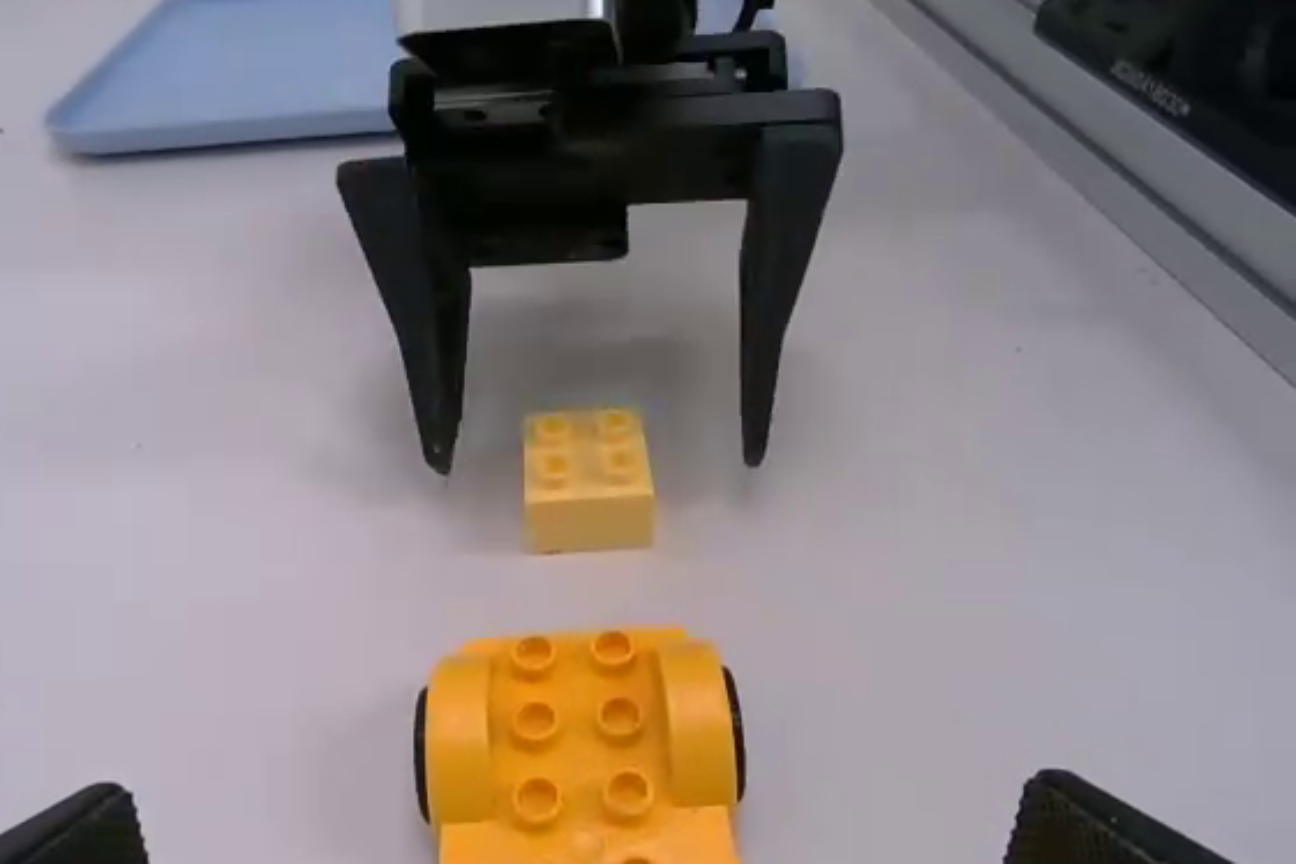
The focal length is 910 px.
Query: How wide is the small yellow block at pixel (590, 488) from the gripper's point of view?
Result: 3.2 cm
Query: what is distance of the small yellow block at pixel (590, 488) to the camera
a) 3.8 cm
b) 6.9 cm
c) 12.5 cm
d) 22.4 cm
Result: d)
